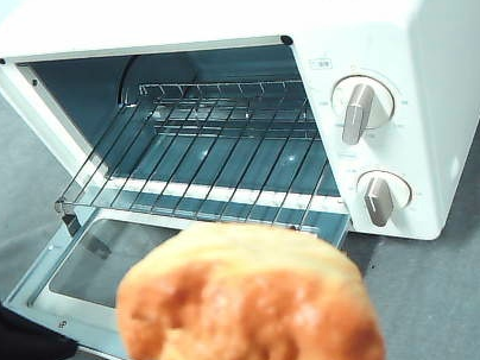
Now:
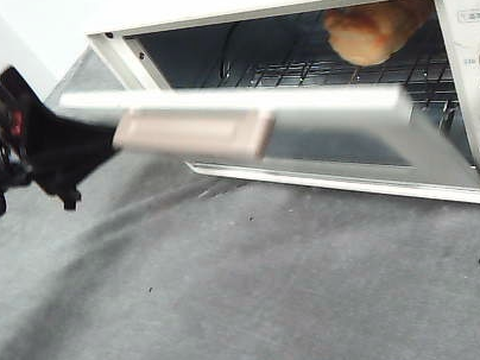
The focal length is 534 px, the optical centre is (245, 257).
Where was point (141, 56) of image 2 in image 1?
[35, 83]
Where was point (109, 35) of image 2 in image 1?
[1, 61]
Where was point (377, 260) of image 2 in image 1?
hidden
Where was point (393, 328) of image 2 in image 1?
hidden
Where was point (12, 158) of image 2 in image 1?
moved
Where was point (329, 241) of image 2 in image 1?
hidden
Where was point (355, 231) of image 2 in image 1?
hidden
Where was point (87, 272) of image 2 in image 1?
out of view
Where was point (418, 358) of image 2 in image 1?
out of view
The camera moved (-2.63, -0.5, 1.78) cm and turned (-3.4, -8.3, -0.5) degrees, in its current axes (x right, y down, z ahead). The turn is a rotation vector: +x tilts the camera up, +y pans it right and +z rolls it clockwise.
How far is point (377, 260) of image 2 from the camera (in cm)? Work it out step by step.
Same point in image 1: hidden, so can't triangulate
Depth ≈ 42.7 cm
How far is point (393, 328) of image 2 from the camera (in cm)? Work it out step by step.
Same point in image 1: hidden, so can't triangulate
Depth ≈ 38.8 cm
